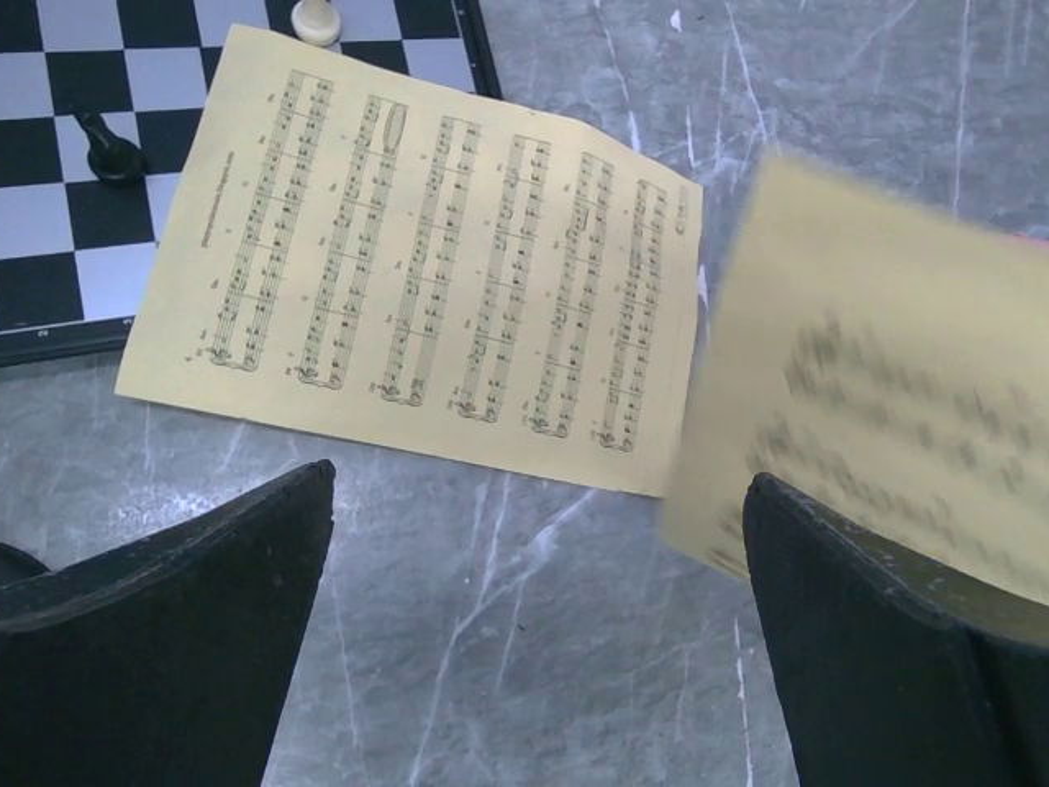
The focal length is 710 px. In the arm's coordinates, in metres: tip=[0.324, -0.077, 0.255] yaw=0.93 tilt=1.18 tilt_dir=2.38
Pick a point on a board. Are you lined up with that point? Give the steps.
Board: pixel (13, 245)
Where the gripper would land if it went straight down: (425, 548)
Error right in the image ≈ -0.203 m
Error up in the image ≈ 0.132 m
Image right, in the arm's axes = (cos(yaw), sin(yaw)) = (cos(0.93), sin(0.93)) = (0.598, 0.802)
Image up, in the arm's axes = (-sin(yaw), cos(yaw)) = (-0.802, 0.598)
Move = error right × image right + error up × image up = -0.203 × (0.598, 0.802) + 0.132 × (-0.802, 0.598) = (-0.227, -0.084) m
Target = tip + move = (0.324, -0.077) + (-0.227, -0.084) = (0.097, -0.161) m
Length of the move = √((-0.227)² + (-0.084)²) = 0.242 m
Lined up (within 0.02 m)? 0.242 ≥ 0.02, so no
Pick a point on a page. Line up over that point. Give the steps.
Page: pixel (425, 279)
Where the gripper would land if it went straight down: (425, 548)
Error right in the image ≈ -0.011 m
Error up in the image ≈ 0.140 m
Image right, in the arm's axes = (cos(yaw), sin(yaw)) = (cos(0.93), sin(0.93)) = (0.598, 0.802)
Image up, in the arm's axes = (-sin(yaw), cos(yaw)) = (-0.802, 0.598)
Move = error right × image right + error up × image up = -0.011 × (0.598, 0.802) + 0.140 × (-0.802, 0.598) = (-0.119, 0.075) m
Target = tip + move = (0.324, -0.077) + (-0.119, 0.075) = (0.205, -0.002) m
Length of the move = √((-0.119)² + 0.075²) = 0.141 m
Lined up already (within 0.02 m)? 0.141 ≥ 0.02, so no
